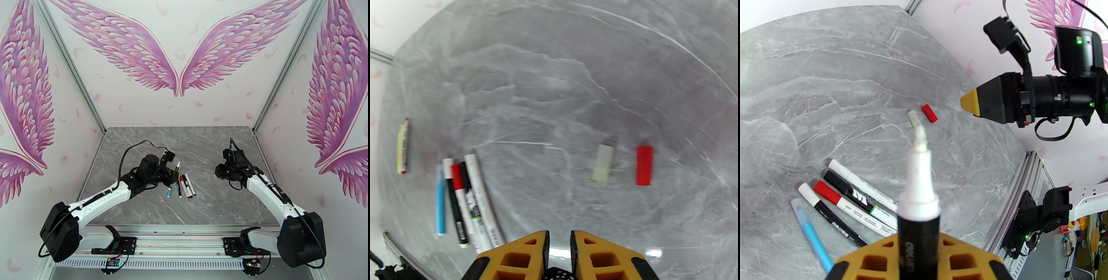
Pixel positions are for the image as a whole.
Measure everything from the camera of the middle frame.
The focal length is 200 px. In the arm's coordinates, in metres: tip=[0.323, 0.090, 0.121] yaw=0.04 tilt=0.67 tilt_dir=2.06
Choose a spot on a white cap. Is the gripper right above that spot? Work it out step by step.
White cap: pixel (602, 163)
Spot straight below the gripper: (597, 199)
Gap right in the image ≈ 0.007 m
Gap up in the image ≈ 0.039 m
Image right, in the arm's axes = (cos(yaw), sin(yaw)) = (cos(0.04), sin(0.04)) = (0.999, 0.040)
Image up, in the arm's axes = (-sin(yaw), cos(yaw)) = (-0.040, 0.999)
Move = gap right × image right + gap up × image up = 0.007 × (0.999, 0.040) + 0.039 × (-0.040, 0.999) = (0.005, 0.039) m
New position = tip + move = (0.323, 0.090) + (0.005, 0.039) = (0.328, 0.129) m
Distance to move = √(0.005² + 0.039²) = 0.039 m
Lined up (within 0.02 m)? 0.039 ≥ 0.02, so no
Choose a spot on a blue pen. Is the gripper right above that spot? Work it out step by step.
Blue pen: pixel (440, 207)
Spot straight below the gripper: (597, 199)
Gap right in the image ≈ -0.255 m
Gap up in the image ≈ -0.041 m
Image right, in the arm's axes = (cos(yaw), sin(yaw)) = (cos(0.04), sin(0.04)) = (0.999, 0.040)
Image up, in the arm's axes = (-sin(yaw), cos(yaw)) = (-0.040, 0.999)
Move = gap right × image right + gap up × image up = -0.255 × (0.999, 0.040) + (-0.041) × (-0.040, 0.999) = (-0.253, -0.051) m
New position = tip + move = (0.323, 0.090) + (-0.253, -0.051) = (0.070, 0.039) m
Distance to move = √((-0.253)² + (-0.051)²) = 0.258 m
Lined up (within 0.02 m)? 0.258 ≥ 0.02, so no
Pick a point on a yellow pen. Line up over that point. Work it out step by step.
Yellow pen: pixel (402, 146)
Spot straight below the gripper: (597, 199)
Gap right in the image ≈ -0.420 m
Gap up in the image ≈ 0.068 m
Image right, in the arm's axes = (cos(yaw), sin(yaw)) = (cos(0.04), sin(0.04)) = (0.999, 0.040)
Image up, in the arm's axes = (-sin(yaw), cos(yaw)) = (-0.040, 0.999)
Move = gap right × image right + gap up × image up = -0.420 × (0.999, 0.040) + 0.068 × (-0.040, 0.999) = (-0.422, 0.051) m
New position = tip + move = (0.323, 0.090) + (-0.422, 0.051) = (-0.099, 0.141) m
Distance to move = √((-0.422)² + 0.051²) = 0.425 m
Lined up before moving (within 0.02 m)? 0.425 ≥ 0.02, so no
